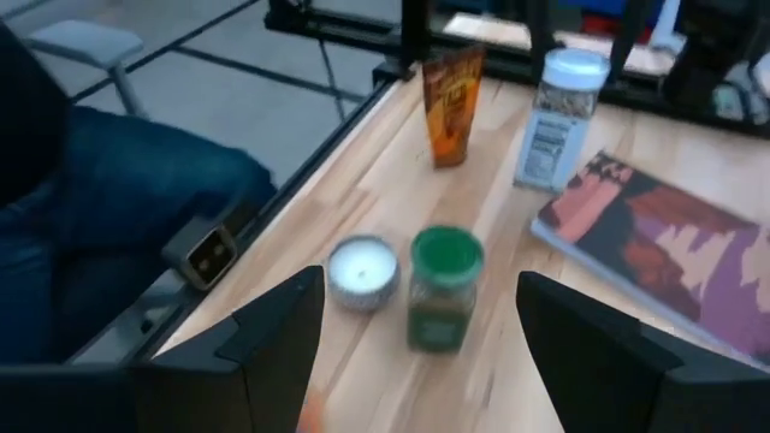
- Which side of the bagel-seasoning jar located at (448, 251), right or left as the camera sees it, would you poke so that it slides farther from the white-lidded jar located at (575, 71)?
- Right
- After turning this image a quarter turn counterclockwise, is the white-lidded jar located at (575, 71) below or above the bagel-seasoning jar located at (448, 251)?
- Above
